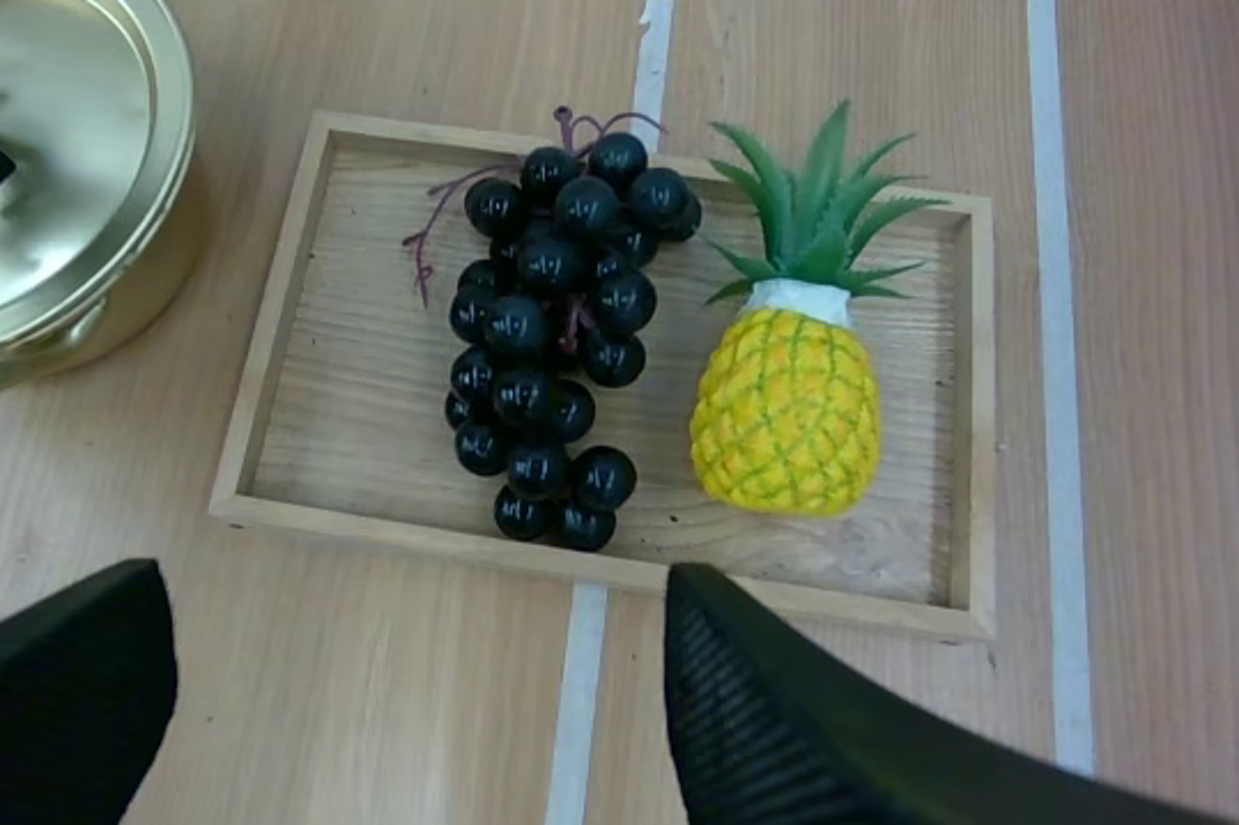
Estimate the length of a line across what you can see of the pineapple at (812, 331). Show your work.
Physical span ≈ 12.4 cm
Edges: (797, 512), (831, 116)
Apparent span = sqrt((831 - 797)^2 + (512 - 116)^2) = 397 px
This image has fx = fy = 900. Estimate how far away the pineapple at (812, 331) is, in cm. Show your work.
Distance = focal length * physical span / apparent span = 900 * 12.4 / 397 = 28.1 cm
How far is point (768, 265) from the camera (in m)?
0.284
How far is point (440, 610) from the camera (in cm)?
31.6
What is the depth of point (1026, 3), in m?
0.383
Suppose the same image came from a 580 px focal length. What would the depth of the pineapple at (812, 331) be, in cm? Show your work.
Distance = focal length * physical span / apparent span = 580 * 12.4 / 397 = 18.1 cm
